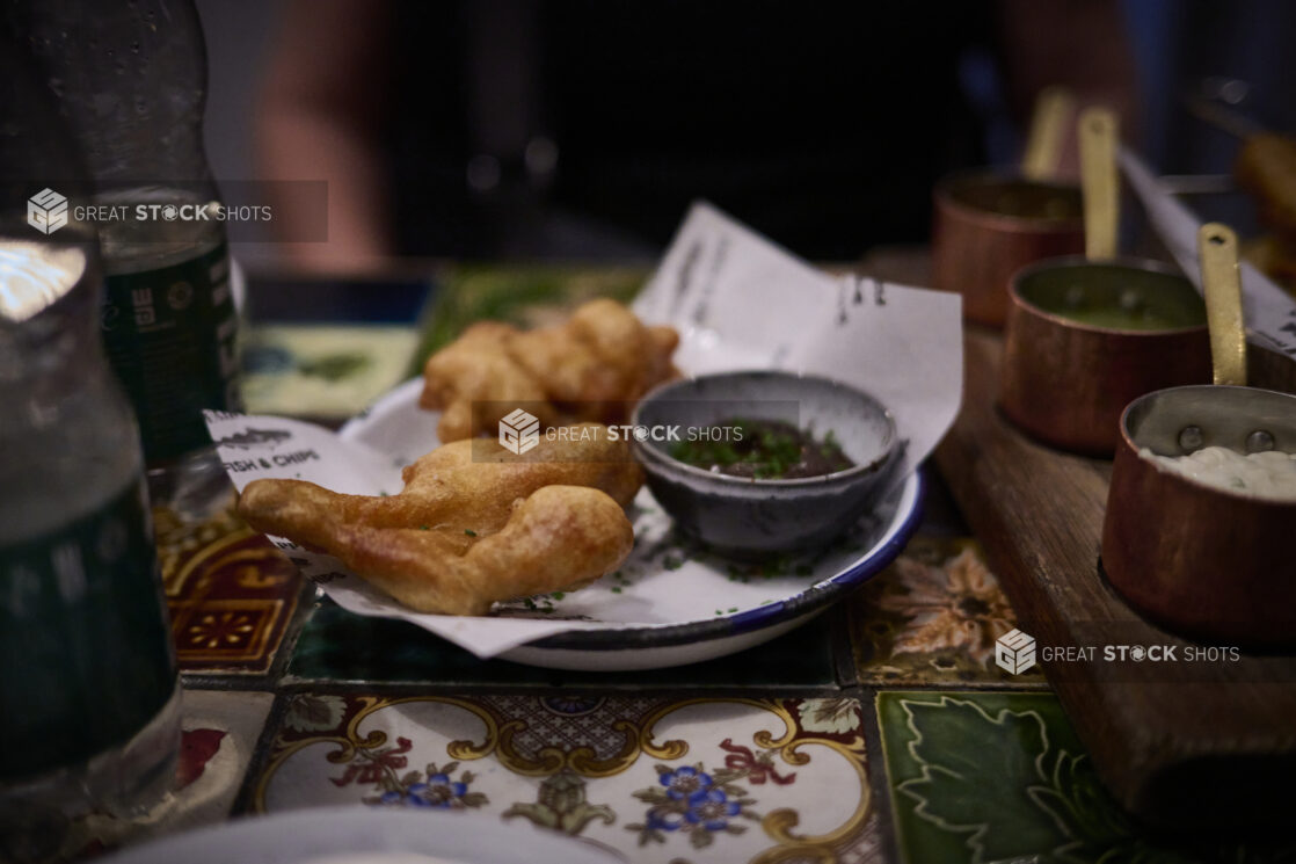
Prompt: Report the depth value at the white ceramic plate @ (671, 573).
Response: 579 mm.

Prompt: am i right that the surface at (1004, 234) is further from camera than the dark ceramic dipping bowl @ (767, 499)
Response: Yes.

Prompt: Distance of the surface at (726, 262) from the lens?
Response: 732 mm.

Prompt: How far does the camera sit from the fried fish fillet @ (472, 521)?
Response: 551 mm.

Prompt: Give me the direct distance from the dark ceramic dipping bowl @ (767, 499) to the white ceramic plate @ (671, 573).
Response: 49 mm.

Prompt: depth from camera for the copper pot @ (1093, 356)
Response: 589 mm.

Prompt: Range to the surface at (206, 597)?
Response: 575 mm.

